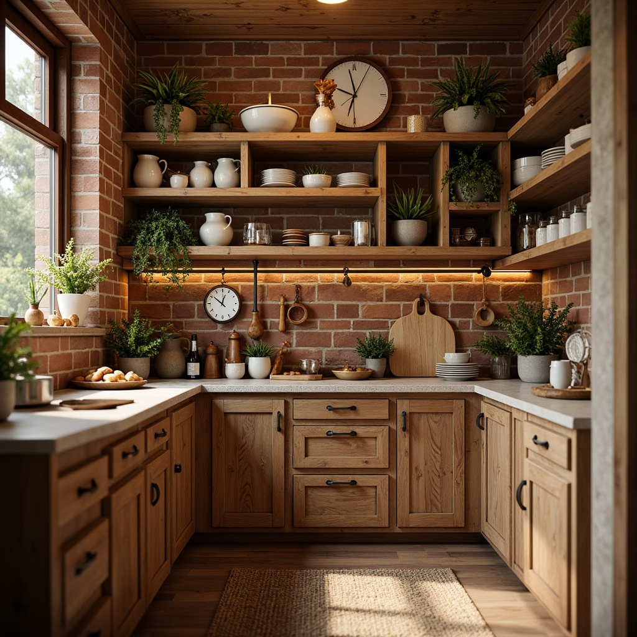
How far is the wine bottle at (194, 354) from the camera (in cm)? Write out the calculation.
Endpoints: (193, 334), (193, 379)
Physical span: about 26.5 cm
Span in the image = 379 - 334 = 45 px
Focal length: about 590 px
Distance from the camera = focal length * physical span / span in the image = 590 * 26.5 / 45 = 347.4 cm
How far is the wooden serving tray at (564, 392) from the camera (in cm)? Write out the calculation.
Endpoints: (531, 389), (591, 394)
Physical span: about 24.1 cm
Span in the image = sqrt((591 - 531)^2 + (394 - 389)^2) = 60 px
Distance from the camera = focal length * physical span / span in the image = 590 * 24.1 / 60 = 237.0 cm
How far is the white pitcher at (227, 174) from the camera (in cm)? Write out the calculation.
Endpoints: (227, 157), (227, 187)
Physical span: about 17.5 cm
Span in the image = 187 - 157 = 30 px
Distance from the camera = focal length * physical span / span in the image = 590 * 17.5 / 30 = 344.2 cm
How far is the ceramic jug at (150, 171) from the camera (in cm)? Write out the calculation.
Endpoints: (133, 169), (166, 169)
Physical span: about 19.1 cm
Span in the image = 166 - 133 = 33 px
Distance from the camera = focal length * physical span / span in the image = 590 * 19.1 / 33 = 341.5 cm
